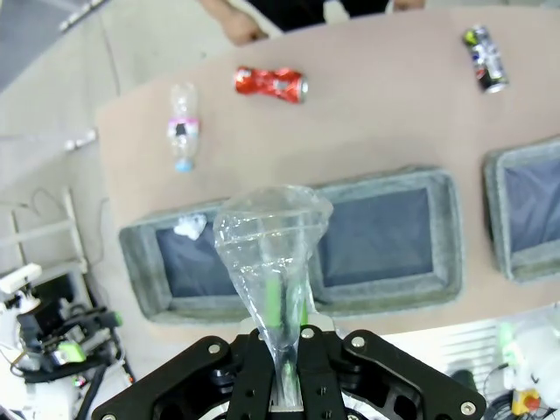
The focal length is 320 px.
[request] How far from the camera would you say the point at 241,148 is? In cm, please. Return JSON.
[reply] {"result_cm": 58.8}
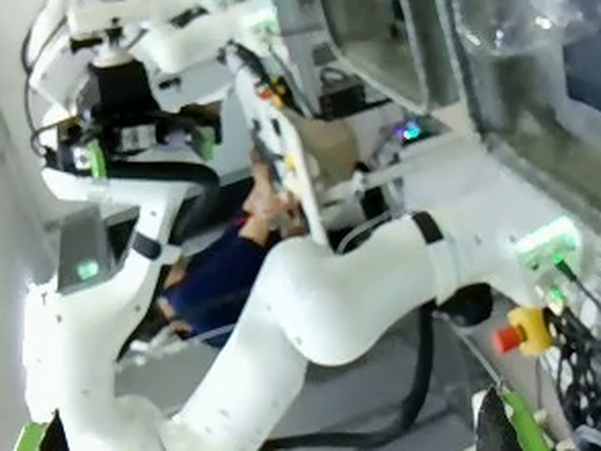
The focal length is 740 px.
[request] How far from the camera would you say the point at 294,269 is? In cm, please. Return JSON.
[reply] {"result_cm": 85.5}
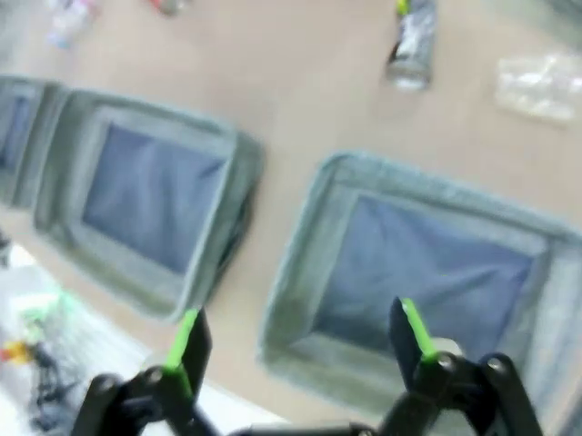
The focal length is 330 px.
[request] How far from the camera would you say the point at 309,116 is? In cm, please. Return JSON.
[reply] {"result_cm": 36.4}
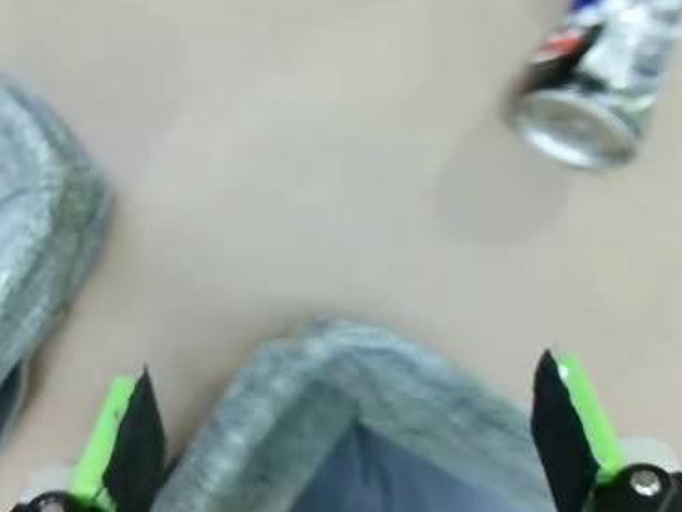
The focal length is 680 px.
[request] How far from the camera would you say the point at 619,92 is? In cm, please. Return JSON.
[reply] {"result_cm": 23.6}
